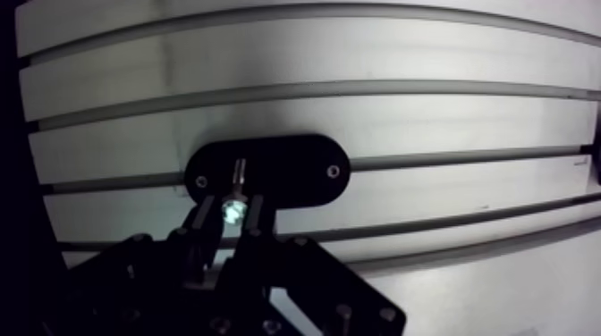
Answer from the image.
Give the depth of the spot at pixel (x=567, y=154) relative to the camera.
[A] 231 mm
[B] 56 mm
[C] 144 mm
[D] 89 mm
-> A
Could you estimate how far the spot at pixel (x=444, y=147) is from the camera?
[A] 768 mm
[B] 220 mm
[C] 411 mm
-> B
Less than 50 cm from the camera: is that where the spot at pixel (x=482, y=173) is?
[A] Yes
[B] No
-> A
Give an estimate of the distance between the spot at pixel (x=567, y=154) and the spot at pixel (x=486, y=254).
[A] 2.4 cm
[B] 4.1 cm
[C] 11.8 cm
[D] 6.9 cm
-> C
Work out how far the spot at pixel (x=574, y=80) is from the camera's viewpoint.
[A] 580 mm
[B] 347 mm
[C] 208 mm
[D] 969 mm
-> C
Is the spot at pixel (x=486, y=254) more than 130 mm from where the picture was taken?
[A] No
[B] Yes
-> B
